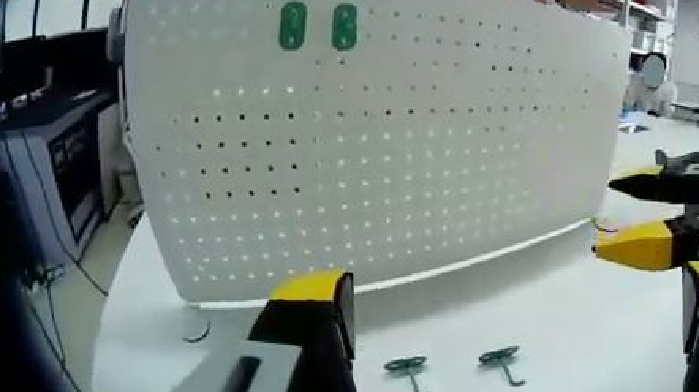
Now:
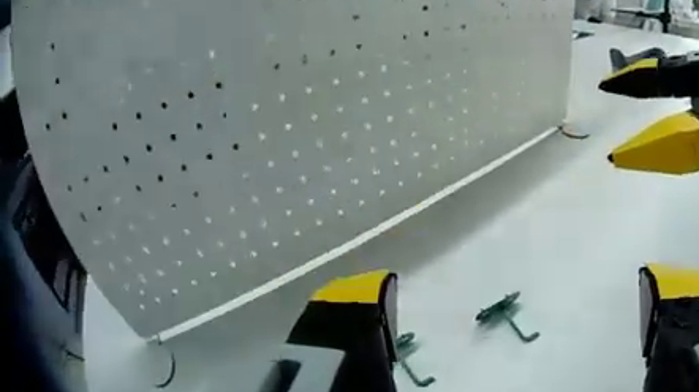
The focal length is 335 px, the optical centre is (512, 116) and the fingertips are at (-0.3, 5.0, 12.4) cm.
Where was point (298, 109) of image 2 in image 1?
[373, 171]
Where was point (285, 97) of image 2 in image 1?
[366, 160]
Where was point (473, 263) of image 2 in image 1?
[489, 318]
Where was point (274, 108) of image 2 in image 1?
[355, 166]
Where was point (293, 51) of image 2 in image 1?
[377, 126]
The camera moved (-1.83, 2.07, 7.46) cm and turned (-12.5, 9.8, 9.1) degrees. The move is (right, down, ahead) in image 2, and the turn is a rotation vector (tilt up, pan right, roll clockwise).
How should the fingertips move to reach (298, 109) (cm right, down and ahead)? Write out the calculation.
Same point in image 1: (373, 171)
Lens distortion: too large to triangulate
Depth by eye ≈ 23.9 cm
Right of the camera ≈ -17.9 cm
Down from the camera ≈ -0.6 cm
From the fingertips = (right, down, depth) - fingertips = (-17.9, -0.6, 23.9) - (-0.3, 5.0, 12.4) = (-17.6, -5.6, 11.5) cm
Between the fingers? no
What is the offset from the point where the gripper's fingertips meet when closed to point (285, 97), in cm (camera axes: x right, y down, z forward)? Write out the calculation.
Same point in image 1: (366, 160)
Lens distortion: too large to triangulate
Depth by eye ≈ 22.7 cm
Right of the camera ≈ -18.5 cm
Down from the camera ≈ -1.6 cm
From the fingertips = (right, down, depth) - fingertips = (-18.5, -1.6, 22.7) - (-0.3, 5.0, 12.4) = (-18.2, -6.6, 10.3) cm
Between the fingers? no
